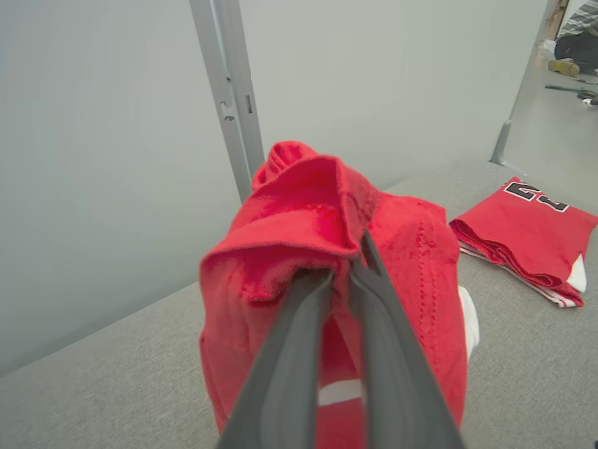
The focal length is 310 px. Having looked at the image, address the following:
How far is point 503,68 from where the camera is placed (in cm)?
93.6

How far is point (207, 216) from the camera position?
0.682 metres

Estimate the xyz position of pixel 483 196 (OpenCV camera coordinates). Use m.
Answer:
(0.330, -0.051, 0.510)

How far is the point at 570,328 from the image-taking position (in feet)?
1.038

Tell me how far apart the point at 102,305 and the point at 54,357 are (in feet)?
1.079

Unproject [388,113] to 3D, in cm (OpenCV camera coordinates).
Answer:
(24.3, -30.2, 79.6)

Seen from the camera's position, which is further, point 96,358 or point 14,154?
point 14,154

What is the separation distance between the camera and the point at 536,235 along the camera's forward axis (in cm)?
39.4

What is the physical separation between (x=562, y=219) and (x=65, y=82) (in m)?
0.742

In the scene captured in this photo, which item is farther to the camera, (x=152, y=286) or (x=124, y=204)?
(x=152, y=286)

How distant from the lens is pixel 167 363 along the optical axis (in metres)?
0.334

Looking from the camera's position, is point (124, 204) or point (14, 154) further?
point (124, 204)

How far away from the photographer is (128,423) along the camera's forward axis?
11.47 inches

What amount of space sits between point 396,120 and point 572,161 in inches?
53.60

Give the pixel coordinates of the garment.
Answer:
(305, 211)

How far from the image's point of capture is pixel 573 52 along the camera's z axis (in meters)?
2.311

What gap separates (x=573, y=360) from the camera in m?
0.291

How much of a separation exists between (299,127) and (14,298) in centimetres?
62.3
